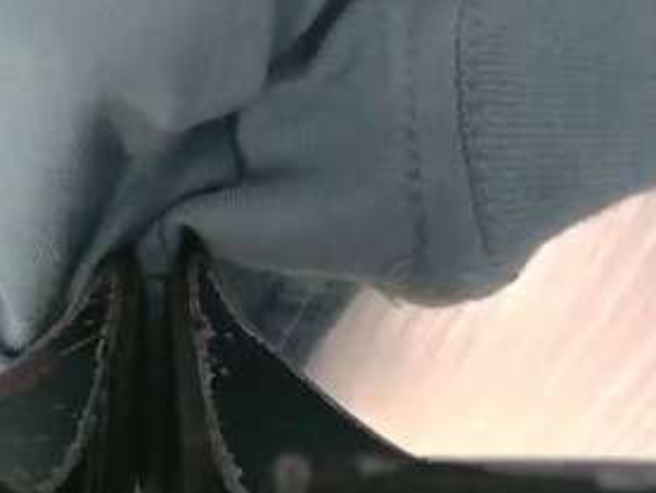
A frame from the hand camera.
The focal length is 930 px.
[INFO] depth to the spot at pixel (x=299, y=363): 156 mm
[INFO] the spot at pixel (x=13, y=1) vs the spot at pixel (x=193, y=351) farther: the spot at pixel (x=13, y=1)
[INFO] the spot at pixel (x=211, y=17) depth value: 126 mm
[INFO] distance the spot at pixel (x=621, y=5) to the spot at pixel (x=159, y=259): 74 mm
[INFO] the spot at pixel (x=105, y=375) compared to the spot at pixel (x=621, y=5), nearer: the spot at pixel (x=105, y=375)
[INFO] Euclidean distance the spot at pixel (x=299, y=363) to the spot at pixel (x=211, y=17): 60 mm
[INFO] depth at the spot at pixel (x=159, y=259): 140 mm
